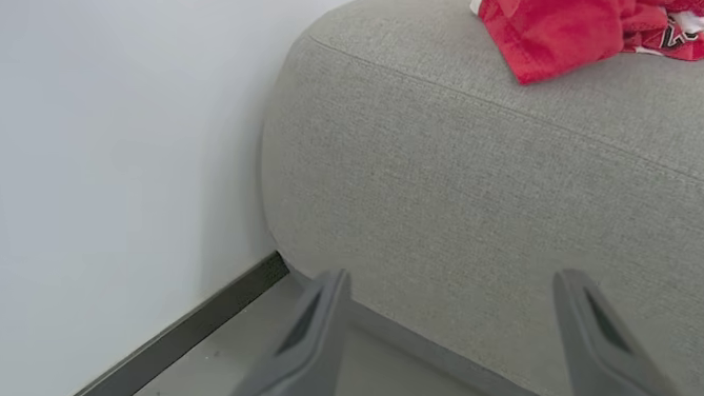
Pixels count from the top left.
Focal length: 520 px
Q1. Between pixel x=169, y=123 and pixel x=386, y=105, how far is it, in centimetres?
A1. 18.5 centimetres

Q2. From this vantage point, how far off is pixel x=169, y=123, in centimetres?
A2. 45.8 centimetres

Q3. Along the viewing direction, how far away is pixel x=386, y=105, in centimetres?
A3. 38.5 centimetres

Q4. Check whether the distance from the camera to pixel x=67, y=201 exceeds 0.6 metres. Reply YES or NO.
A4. NO

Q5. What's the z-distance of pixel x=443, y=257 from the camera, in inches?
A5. 15.3 inches

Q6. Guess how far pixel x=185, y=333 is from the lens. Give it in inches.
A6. 22.4 inches

